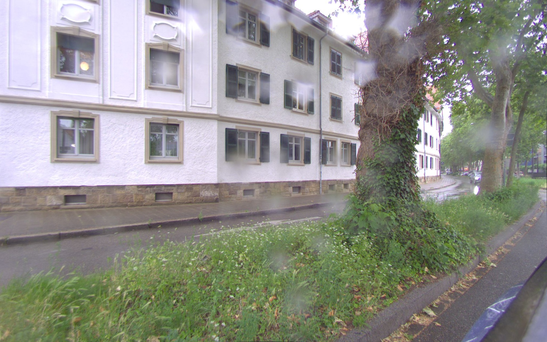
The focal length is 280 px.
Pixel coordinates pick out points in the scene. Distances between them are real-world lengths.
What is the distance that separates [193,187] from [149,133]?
2.83m

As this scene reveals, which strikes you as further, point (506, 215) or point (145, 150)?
point (145, 150)

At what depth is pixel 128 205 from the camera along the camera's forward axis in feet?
37.0

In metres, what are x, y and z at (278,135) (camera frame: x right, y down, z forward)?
(0.45, -1.68, 15.25)

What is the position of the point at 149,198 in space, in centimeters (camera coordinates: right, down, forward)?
(-493, 122, 1156)

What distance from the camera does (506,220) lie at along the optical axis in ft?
23.3

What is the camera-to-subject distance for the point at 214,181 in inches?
503

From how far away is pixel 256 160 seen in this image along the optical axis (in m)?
14.6

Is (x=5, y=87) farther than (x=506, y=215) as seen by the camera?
Yes

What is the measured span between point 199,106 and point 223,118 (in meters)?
1.28

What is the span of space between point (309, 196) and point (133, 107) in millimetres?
9604

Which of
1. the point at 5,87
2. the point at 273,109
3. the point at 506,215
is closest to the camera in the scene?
the point at 506,215

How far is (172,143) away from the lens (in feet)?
41.3

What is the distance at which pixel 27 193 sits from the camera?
32.7ft

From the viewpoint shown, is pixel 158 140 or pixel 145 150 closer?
pixel 145 150

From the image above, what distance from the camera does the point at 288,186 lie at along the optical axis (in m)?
15.7

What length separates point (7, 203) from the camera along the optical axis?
9764 mm

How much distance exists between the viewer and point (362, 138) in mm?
5130

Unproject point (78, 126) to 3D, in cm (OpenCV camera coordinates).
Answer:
(-734, -154, 1084)

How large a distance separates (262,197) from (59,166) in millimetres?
8598

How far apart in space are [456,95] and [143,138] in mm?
19032

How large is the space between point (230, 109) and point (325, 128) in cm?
713

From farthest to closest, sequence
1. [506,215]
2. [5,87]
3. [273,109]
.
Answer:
[273,109] > [5,87] > [506,215]
